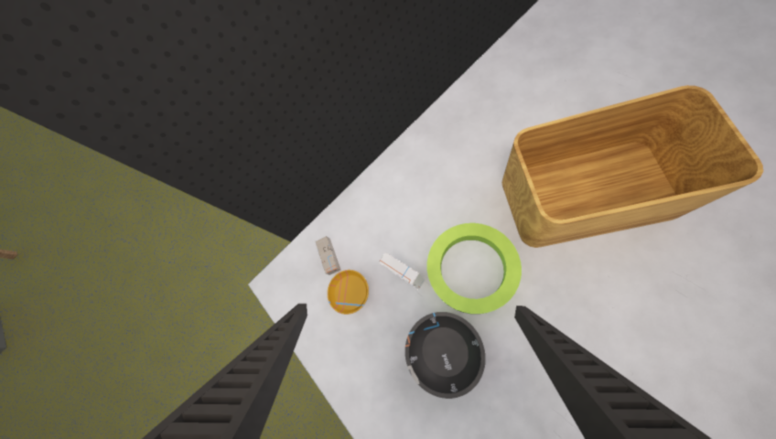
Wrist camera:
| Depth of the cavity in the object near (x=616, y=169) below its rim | 9 centimetres |
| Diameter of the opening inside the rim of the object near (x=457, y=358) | 8 centimetres |
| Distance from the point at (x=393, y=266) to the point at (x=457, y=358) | 13 centimetres |
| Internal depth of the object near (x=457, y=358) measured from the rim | 2 centimetres |
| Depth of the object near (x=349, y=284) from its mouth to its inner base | 1 centimetre |
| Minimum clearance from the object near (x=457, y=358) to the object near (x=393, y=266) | 3 centimetres |
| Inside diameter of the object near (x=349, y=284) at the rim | 5 centimetres |
